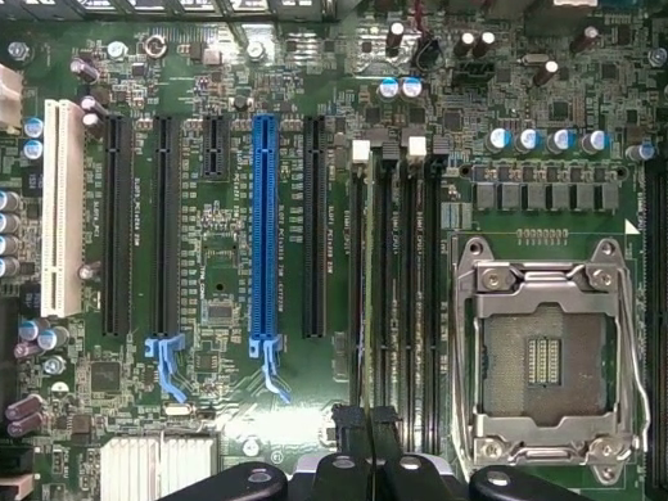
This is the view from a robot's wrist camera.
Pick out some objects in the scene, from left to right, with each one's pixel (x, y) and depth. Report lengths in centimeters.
- cylindrical capacitor: [30, 424], 20.3 cm
- cylindrical capacitor: [32, 404], 20.5 cm
- cylindrical capacitor: [52, 338], 20.2 cm
- white PCI slot: [62, 222], 19.7 cm
- cylindrical capacitor: [79, 67], 20.1 cm
- black PCI slot: [118, 131], 20.3 cm
- black PCI slot: [166, 293], 20.4 cm
- blue PCI slot: [265, 339], 20.1 cm
- black PCI slot: [315, 170], 20.7 cm
- cylindrical capacitor: [465, 41], 20.2 cm
- cylindrical capacitor: [497, 139], 20.6 cm
- cylindrical capacitor: [527, 139], 20.6 cm
- cylindrical capacitor: [547, 71], 20.3 cm
- cylindrical capacitor: [559, 141], 20.6 cm
- cylindrical capacitor: [586, 39], 20.5 cm
- cylindrical capacitor: [594, 143], 20.5 cm

